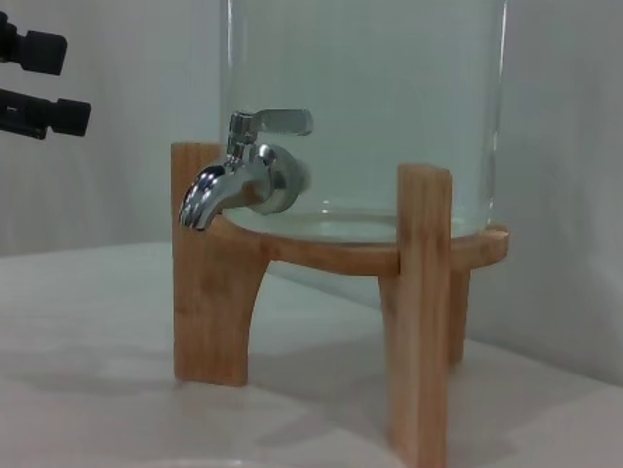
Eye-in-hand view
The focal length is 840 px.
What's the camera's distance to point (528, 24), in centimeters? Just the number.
56.2

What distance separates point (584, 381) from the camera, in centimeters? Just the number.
55.6

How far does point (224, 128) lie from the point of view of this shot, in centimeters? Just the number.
44.4

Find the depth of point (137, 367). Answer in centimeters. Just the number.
56.5

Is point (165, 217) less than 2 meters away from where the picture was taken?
Yes.

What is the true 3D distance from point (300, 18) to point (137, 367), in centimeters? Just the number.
27.3

